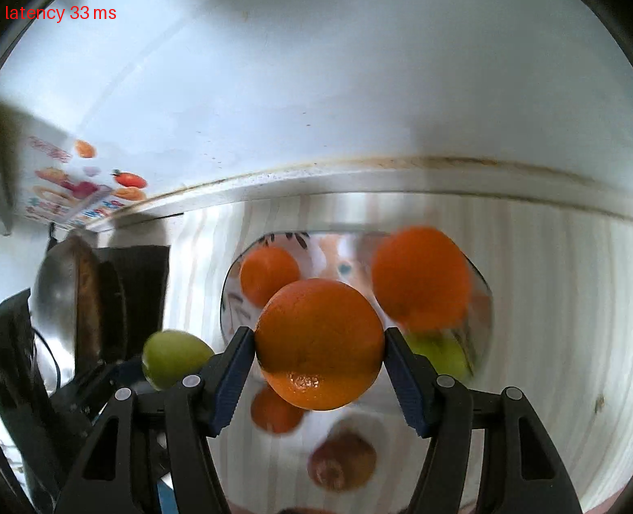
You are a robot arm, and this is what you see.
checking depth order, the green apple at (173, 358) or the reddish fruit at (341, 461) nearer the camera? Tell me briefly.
It looks like the green apple is nearer.

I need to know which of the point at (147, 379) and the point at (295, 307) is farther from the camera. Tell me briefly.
The point at (147, 379) is more distant.

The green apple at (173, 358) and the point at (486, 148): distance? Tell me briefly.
About 294 mm, straight-line.

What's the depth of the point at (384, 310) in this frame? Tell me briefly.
Looks like 180 mm.

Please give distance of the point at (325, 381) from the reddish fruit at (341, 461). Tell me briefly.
Roughly 150 mm.

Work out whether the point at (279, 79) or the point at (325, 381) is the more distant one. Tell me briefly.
The point at (279, 79) lies farther out.

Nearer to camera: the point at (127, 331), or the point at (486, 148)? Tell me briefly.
The point at (486, 148).

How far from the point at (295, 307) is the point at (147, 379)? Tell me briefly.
About 144 mm, straight-line.

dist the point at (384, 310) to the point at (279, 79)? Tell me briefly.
That's roughly 180 mm.

